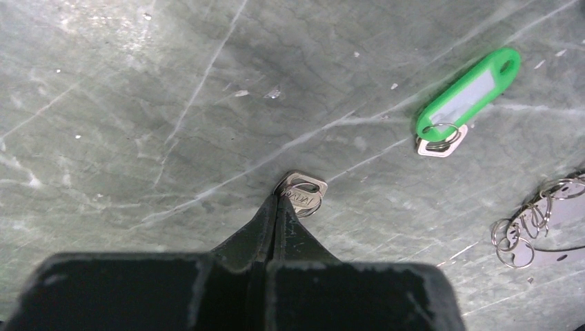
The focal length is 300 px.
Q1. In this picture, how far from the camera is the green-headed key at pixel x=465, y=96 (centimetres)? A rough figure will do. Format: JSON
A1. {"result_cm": 13}

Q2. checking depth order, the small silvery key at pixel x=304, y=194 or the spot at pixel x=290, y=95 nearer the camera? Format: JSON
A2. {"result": "spot at pixel x=290, y=95"}

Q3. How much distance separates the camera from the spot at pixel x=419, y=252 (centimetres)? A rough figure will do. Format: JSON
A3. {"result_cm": 21}

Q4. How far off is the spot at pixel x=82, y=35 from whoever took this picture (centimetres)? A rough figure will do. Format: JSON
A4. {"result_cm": 9}

